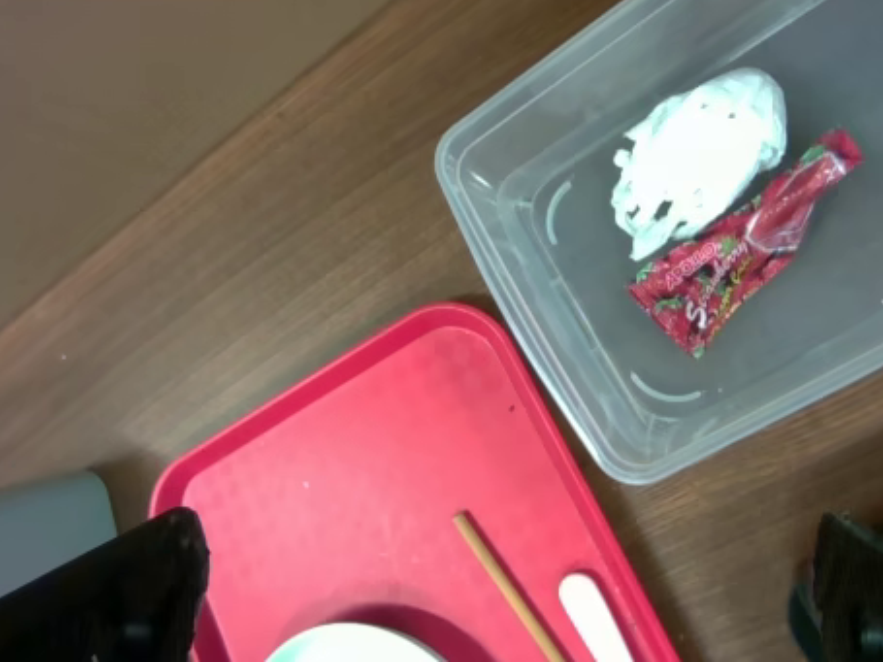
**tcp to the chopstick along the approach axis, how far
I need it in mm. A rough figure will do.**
223mm

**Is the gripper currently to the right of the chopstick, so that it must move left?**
Yes

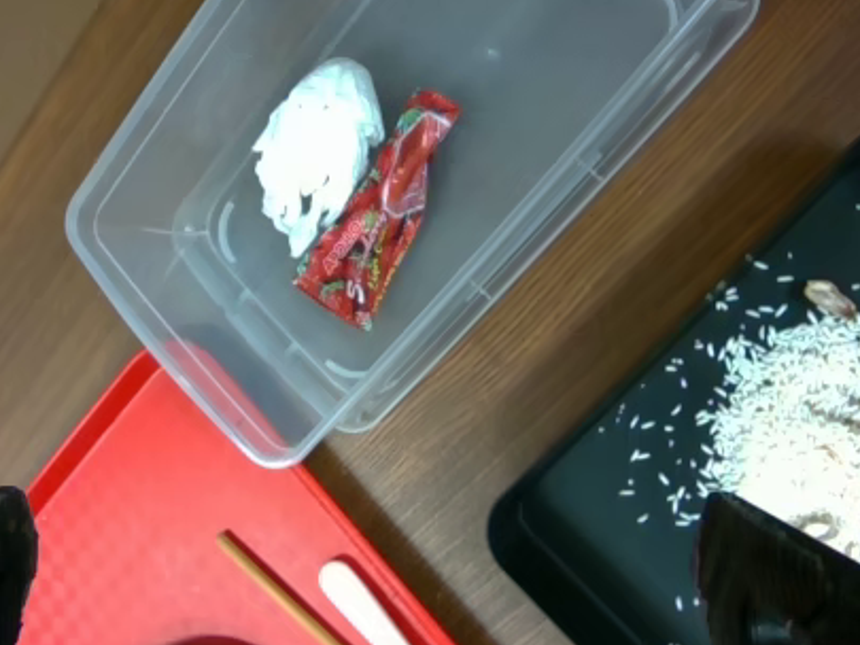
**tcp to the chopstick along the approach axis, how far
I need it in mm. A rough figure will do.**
217mm

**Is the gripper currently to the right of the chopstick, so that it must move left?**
Yes

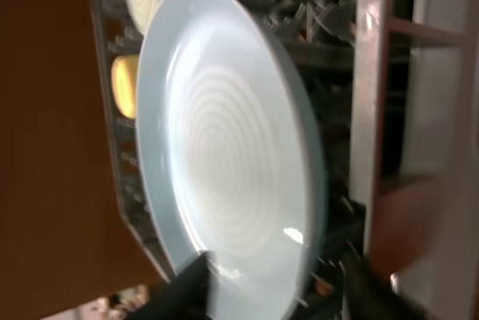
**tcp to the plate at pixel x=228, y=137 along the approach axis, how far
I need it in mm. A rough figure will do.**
97mm

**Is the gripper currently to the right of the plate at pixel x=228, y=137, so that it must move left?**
Yes

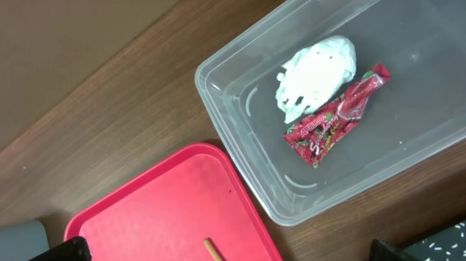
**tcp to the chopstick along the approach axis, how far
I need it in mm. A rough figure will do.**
223mm

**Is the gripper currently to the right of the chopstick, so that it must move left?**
Yes

